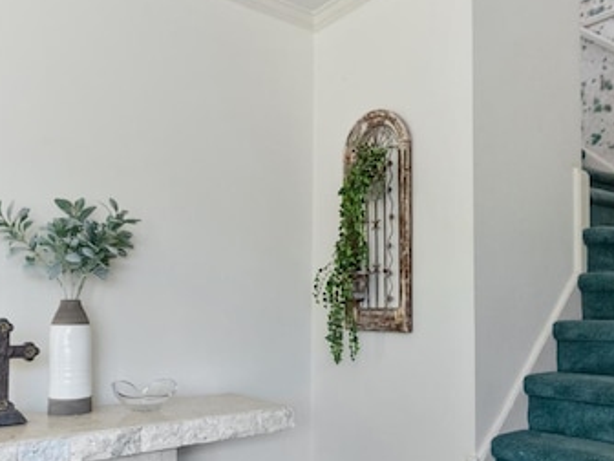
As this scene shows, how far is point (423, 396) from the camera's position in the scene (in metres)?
2.40

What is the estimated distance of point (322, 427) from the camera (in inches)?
112

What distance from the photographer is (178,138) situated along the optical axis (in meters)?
2.60

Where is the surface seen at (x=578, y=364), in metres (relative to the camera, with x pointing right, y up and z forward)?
(1.15, -0.58, 2.48)

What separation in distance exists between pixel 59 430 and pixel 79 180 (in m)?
1.01

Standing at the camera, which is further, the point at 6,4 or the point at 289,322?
the point at 289,322

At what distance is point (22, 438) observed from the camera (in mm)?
1601

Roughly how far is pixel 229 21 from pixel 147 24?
43 cm

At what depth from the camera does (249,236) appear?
2783mm

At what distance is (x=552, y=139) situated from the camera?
106 inches

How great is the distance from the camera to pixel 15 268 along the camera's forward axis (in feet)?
6.92

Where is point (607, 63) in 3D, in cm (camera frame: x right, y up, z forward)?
(192, 105, 395)

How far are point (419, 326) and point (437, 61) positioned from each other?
3.59 ft

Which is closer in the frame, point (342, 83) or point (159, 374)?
point (159, 374)

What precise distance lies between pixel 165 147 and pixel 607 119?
289 centimetres

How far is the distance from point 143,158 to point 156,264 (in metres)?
0.45

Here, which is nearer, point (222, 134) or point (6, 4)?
point (6, 4)

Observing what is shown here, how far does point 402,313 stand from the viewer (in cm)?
249

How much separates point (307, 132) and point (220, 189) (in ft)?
2.06

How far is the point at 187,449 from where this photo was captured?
8.03ft

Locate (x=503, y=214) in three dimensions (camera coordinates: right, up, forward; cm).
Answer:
(79, 5, 241)
